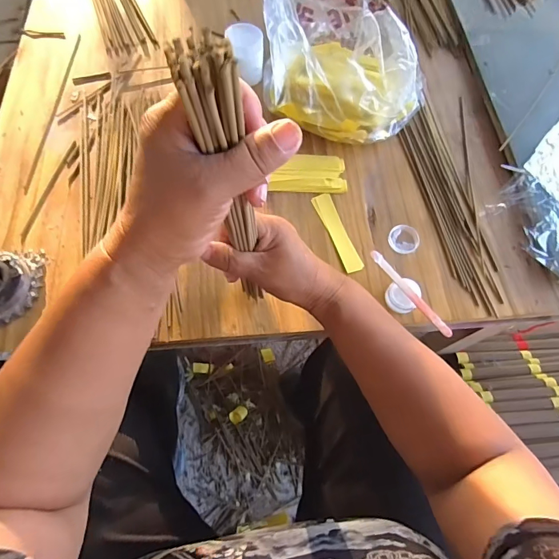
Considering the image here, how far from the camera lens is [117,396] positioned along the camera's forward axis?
264 millimetres

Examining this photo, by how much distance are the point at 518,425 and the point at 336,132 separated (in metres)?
0.622

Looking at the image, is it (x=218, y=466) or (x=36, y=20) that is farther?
(x=218, y=466)

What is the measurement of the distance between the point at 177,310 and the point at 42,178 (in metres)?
0.254

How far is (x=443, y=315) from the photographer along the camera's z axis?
17.95 inches

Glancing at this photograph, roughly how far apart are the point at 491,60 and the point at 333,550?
67.6 centimetres

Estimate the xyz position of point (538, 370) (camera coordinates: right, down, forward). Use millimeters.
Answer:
(509, 175, 776)

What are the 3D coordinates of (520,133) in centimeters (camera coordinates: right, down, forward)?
(33.5, -20.5, 52.5)

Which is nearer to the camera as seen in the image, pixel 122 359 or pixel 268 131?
pixel 268 131

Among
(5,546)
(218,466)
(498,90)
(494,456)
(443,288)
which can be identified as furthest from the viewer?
(218,466)

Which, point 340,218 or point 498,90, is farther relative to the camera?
point 498,90

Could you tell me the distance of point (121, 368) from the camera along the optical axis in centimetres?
25.1

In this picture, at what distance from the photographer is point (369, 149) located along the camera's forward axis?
537mm

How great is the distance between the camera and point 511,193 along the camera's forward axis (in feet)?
1.629

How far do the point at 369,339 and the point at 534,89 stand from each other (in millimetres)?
522

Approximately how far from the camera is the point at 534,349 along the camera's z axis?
2.952 ft

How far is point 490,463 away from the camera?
284 mm

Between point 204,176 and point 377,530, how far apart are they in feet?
0.859

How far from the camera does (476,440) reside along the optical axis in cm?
29.1

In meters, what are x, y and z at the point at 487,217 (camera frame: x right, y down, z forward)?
(0.270, -0.083, 0.498)

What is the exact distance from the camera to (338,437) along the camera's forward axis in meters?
0.412

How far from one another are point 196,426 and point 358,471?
1.560 ft

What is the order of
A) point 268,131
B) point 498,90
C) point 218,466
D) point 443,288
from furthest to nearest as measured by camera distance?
1. point 218,466
2. point 498,90
3. point 443,288
4. point 268,131
